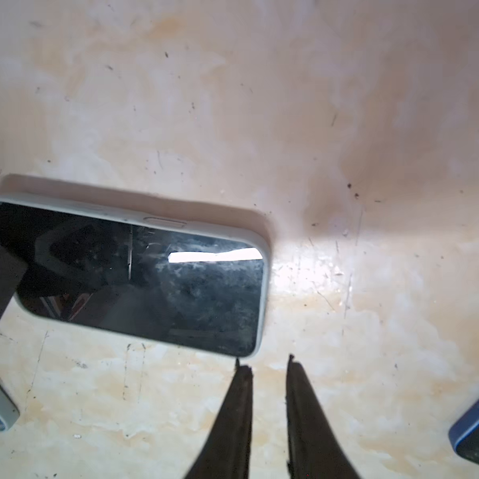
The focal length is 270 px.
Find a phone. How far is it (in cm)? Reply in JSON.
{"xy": [134, 273], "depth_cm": 14.3}
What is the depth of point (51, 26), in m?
0.113
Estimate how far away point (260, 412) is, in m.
0.181
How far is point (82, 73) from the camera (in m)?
0.118
